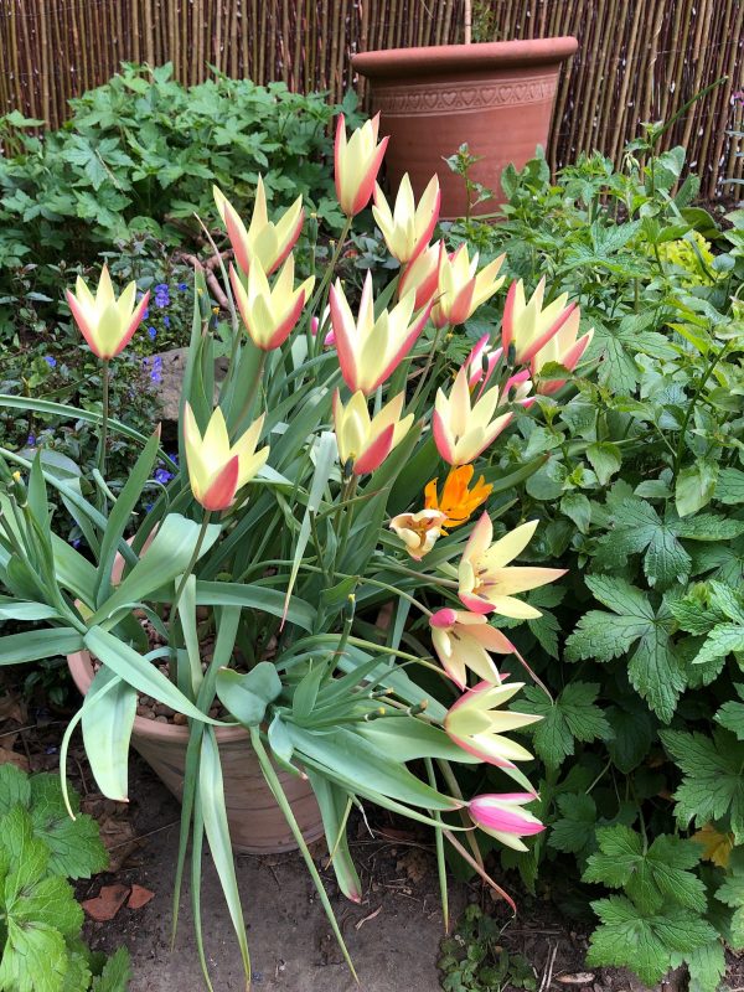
Prompt: From this vantage point, how far off is the large terracotta planter at [236, 773]?
A. 1.3 m B. 2.2 m
Response: A. 1.3 m

Prompt: From this vantage point, how far off is the pot rim at [463, 57]?
A. 0.5 m B. 1.4 m C. 2.4 m D. 0.8 m
Response: C. 2.4 m

Prompt: Tell me the distance from the viewpoint to the strap-shaped leaf at [109, 732].
A. 1.1 m B. 0.6 m C. 0.3 m
Response: A. 1.1 m

